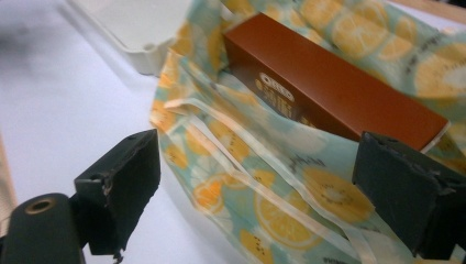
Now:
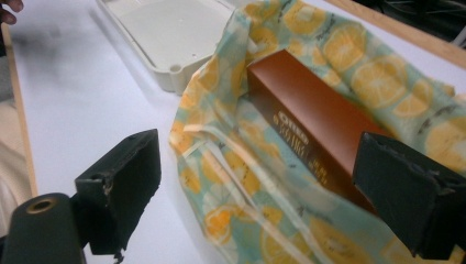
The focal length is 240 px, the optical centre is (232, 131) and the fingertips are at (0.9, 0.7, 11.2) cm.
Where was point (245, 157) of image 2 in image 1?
[230, 124]
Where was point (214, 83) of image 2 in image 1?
[189, 50]
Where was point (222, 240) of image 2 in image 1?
[214, 209]
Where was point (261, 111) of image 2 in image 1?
[244, 82]
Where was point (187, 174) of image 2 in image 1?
[172, 151]
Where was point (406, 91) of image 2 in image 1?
[388, 33]
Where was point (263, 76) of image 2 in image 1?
[240, 41]
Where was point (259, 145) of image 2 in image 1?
[244, 109]
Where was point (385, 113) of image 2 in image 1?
[370, 60]
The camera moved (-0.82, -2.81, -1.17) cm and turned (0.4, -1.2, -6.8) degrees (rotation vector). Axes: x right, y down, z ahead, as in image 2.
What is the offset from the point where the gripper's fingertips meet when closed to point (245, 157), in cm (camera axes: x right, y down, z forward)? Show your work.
Match in image 1: (230, 124)
Lens distortion: small
Without the rotation = (230, 124) rotated by (-0.4, 1.2, 6.8) degrees = (236, 126)
Disparity in y = 126 - 157 = -31 px
Pixels from centre = 126 - 131 = -5 px
Depth = (focal length * move down - pixels from centre * move ahead) / disparity = (240 * (-2.81) - (-5) * (-1.17)) / (-31) = (-674.4 - 5.85) / (-31) = -680.25 / (-31) = 21.9 cm
Right of the camera = (x - centre x) * depth / focal length = (245 - 232) * 21.9 / 240 = 1.2 cm
Down from the camera = (y - centre y) * depth / focal length = (157 - 131) * 21.9 / 240 = 2.4 cm
Offset = (right, down, depth) - fingertips = (1.2, 2.4, 21.9) - (0.9, 0.7, 11.2) = (0.3, 1.7, 10.7) cm
Would the fingertips close on that exact spot? no
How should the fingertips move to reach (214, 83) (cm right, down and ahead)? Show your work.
Match in image 1: (189, 50)
Lens distortion: small
Without the rotation = (189, 50) rotated by (-0.4, 1.2, 6.8) degrees = (204, 48)
Disparity in y = 48 - 83 = -35 px
Pixels from centre = 48 - 131 = -83 px
Depth = (focal length * move down - pixels from centre * move ahead) / disparity = (240 * (-2.81) - (-83) * (-1.17)) / (-35) = (-674.4 - 97.11) / (-35) = -771.51 / (-35) = 22.0 cm
Right of the camera = (x - centre x) * depth / focal length = (214 - 232) * 22.0 / 240 = -1.6 cm
Down from the camera = (y - centre y) * depth / focal length = (83 - 131) * 22.0 / 240 = -4.4 cm
Offset = (right, down, depth) - fingertips = (-1.6, -4.4, 22.0) - (0.9, 0.7, 11.2) = (-2.5, -5.1, 10.8) cm
Would the fingertips close on that exact spot? no
